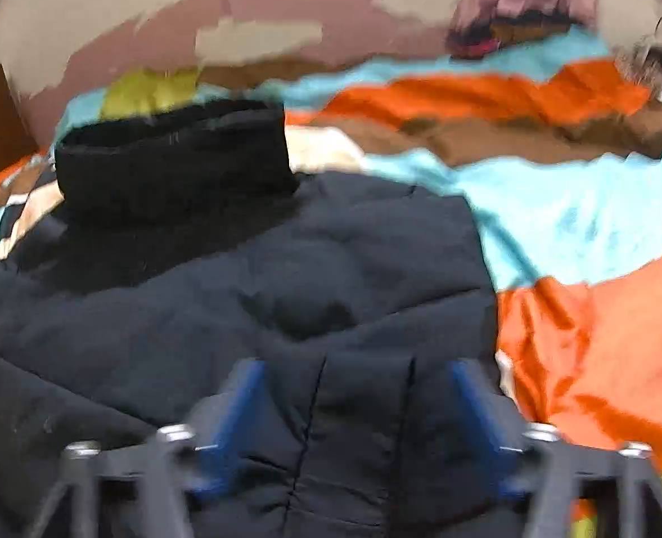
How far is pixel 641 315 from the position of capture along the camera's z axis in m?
0.19

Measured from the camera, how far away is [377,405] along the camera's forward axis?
0.529ft

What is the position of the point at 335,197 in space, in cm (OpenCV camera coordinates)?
(0.4, -6.2, 29.8)

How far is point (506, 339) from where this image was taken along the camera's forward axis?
20.9cm

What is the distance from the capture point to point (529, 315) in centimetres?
21.6

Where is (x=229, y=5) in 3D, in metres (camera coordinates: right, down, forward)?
(-0.308, -0.754, 0.752)

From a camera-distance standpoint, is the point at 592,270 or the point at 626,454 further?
the point at 592,270

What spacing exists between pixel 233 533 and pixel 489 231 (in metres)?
0.30

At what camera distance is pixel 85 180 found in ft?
0.91

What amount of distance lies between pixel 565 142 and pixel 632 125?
0.20 metres

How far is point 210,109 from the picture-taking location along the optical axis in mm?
286

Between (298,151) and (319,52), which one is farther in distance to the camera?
(319,52)

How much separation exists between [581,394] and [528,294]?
0.10m

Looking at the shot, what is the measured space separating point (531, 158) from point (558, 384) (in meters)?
0.34

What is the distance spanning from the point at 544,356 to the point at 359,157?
281 mm

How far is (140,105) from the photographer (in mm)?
668

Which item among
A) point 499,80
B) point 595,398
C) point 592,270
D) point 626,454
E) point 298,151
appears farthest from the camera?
point 499,80

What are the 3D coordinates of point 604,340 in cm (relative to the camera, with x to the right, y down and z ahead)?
(19.5, 5.1, 18.6)

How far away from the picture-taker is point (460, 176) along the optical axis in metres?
0.35

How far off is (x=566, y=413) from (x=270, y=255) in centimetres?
22.4

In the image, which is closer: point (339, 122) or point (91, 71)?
point (339, 122)

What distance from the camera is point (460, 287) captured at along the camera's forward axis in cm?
19.0

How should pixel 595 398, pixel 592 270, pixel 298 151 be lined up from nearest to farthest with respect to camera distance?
pixel 595 398 < pixel 592 270 < pixel 298 151
